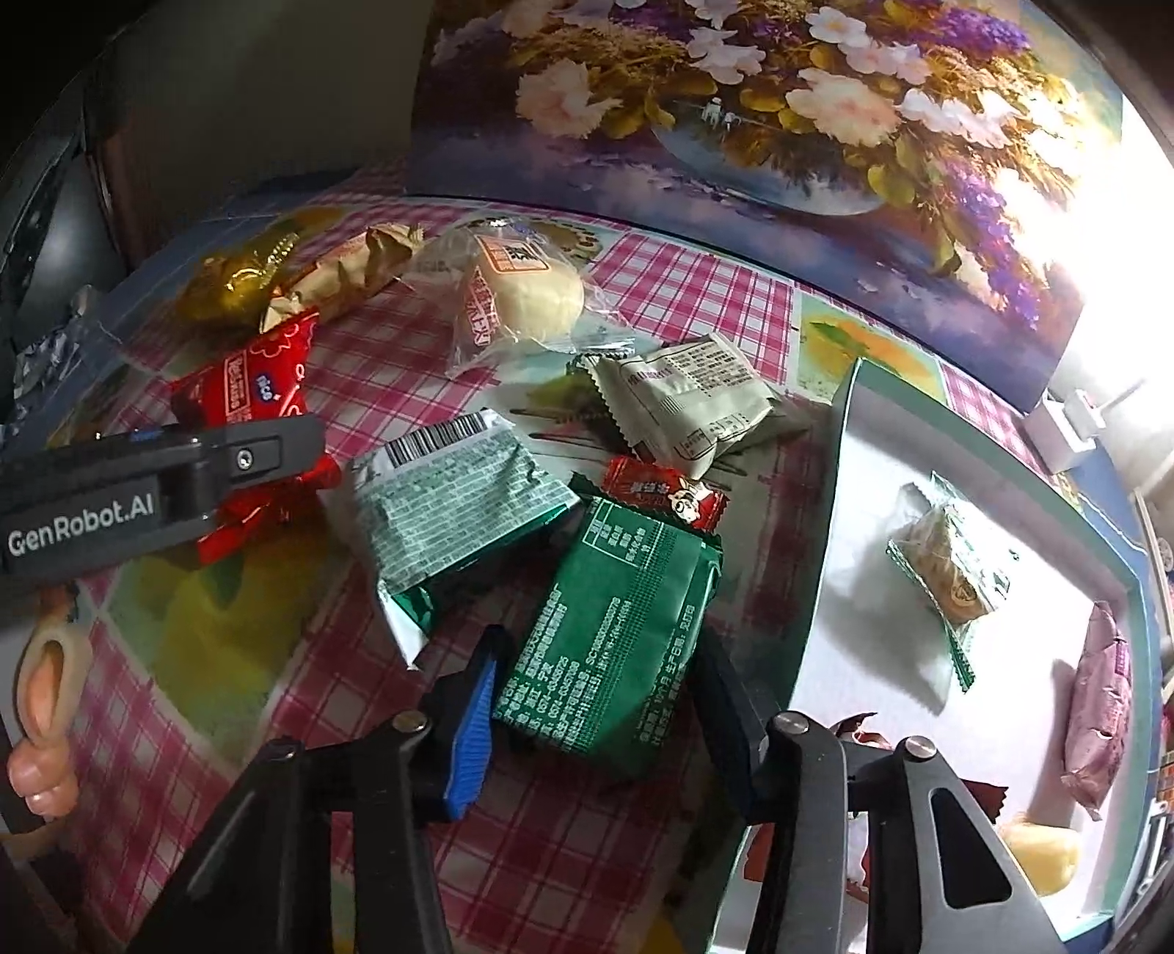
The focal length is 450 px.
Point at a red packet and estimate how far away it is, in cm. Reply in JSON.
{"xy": [633, 481], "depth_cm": 14.9}
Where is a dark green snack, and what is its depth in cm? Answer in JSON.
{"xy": [593, 687], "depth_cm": 10.0}
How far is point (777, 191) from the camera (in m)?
0.23
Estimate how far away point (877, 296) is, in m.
0.25
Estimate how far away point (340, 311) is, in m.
0.20
